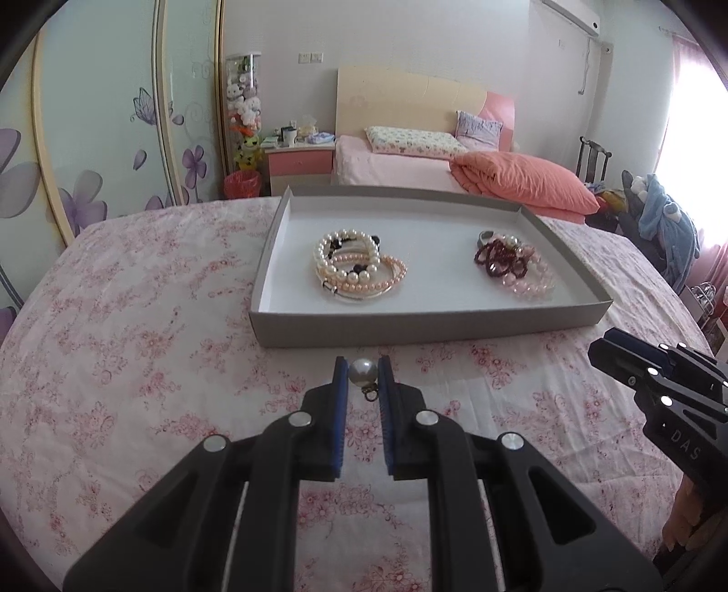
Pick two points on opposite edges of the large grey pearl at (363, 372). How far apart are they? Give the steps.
Real size: about 1.3 cm
Edges: (363, 358), (363, 387)
Apparent size = 387 - 358 = 29 px
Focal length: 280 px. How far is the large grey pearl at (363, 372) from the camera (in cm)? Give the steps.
Distance = focal length * real size / apparent size = 280 * 1.3 / 29 = 12.6 cm
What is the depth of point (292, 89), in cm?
159.0
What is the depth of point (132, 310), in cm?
19.2
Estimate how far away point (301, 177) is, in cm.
175.9
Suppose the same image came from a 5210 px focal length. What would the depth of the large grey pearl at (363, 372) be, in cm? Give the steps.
Distance = focal length * real size / apparent size = 5210 * 1.3 / 29 = 233.6 cm
